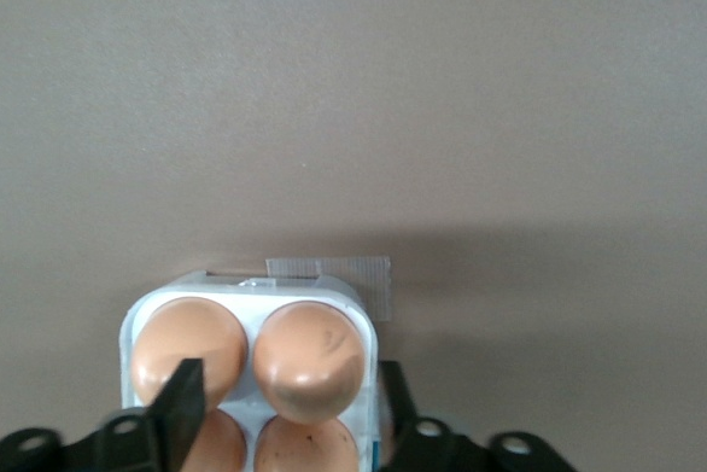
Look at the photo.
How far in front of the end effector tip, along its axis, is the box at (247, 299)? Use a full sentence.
In the gripper's forward direction, the gap from the tips to the box at (247, 299) measures 24 mm.
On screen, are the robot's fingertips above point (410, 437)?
Yes.
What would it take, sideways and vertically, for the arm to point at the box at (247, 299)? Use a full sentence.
Aligning the claw with the box at (247, 299) in the tool frame takes 19 mm left and 23 mm up.
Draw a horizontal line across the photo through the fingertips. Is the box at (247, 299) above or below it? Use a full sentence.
In the photo, the box at (247, 299) is above the fingertips.
